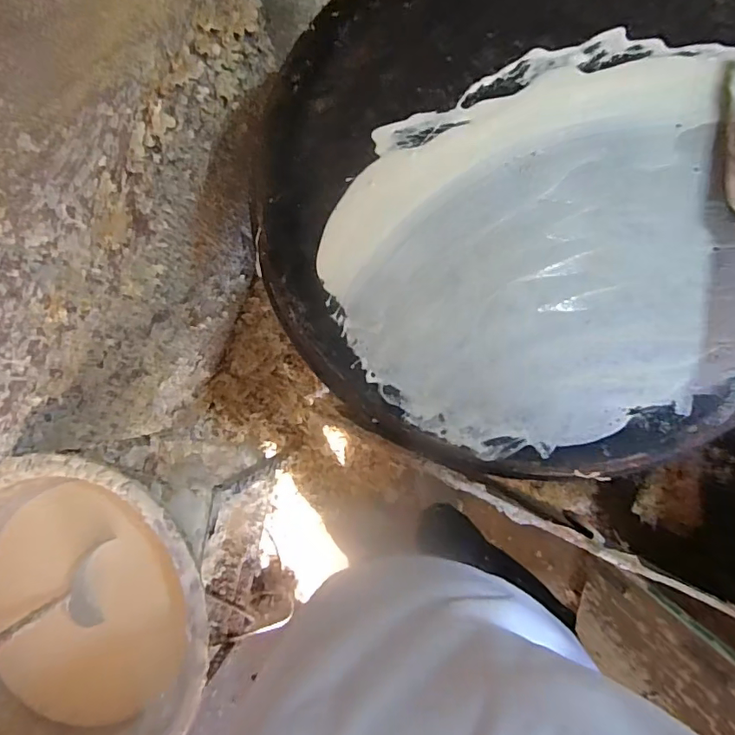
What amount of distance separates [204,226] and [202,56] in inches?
11.30

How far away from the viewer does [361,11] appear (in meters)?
0.56

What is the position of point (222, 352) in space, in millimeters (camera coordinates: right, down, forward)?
(-345, -42, 1192)

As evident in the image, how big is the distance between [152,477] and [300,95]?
583 mm

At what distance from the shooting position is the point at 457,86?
54.5 cm

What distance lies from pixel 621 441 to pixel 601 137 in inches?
12.63

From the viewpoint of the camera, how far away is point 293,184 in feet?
1.80

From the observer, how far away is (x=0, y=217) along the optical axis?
494mm

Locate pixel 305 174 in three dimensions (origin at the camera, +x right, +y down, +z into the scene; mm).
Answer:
(-69, -217, 548)

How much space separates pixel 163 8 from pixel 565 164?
521 mm

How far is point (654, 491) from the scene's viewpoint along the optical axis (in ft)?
3.21

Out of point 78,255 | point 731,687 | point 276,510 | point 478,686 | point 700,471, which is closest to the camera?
point 478,686

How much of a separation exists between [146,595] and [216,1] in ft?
2.79

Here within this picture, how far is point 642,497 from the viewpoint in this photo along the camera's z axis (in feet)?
3.26

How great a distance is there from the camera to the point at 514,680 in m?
0.27

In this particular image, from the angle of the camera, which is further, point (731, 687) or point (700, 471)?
point (700, 471)

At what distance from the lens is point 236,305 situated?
1.18 metres

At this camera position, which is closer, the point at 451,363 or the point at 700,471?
the point at 451,363

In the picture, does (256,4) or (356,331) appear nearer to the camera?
(356,331)

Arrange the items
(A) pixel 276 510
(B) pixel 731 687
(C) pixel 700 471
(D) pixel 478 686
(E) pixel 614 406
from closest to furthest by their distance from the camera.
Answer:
(D) pixel 478 686, (E) pixel 614 406, (B) pixel 731 687, (C) pixel 700 471, (A) pixel 276 510

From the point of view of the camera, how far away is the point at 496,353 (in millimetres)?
533

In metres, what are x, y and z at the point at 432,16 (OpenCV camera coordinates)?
(0.073, -0.402, 0.550)

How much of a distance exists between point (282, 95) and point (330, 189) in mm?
125
